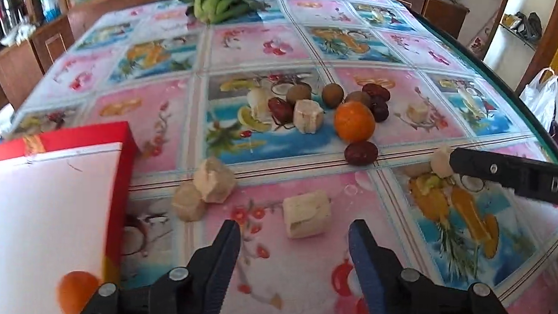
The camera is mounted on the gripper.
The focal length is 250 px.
Along the viewing direction, how far away is the beige chunk seen at [308, 215]? Round it.
=> ~14 centimeters
Across, is the beige chunk seen at [308, 215] bigger than 5.4 centimeters? Yes or no?
=> no
